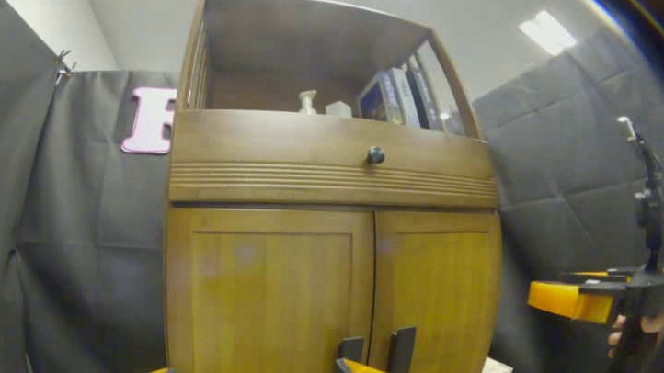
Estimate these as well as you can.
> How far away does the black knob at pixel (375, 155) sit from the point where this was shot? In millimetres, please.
About 428 millimetres.
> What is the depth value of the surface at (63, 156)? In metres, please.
0.677 metres, roughly.
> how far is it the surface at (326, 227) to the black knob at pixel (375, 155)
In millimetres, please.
Approximately 140 millimetres.
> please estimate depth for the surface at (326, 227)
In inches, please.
Maybe 15.0 inches.
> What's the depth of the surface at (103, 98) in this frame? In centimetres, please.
Depth: 80.3 centimetres.
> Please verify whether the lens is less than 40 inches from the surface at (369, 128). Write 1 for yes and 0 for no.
1
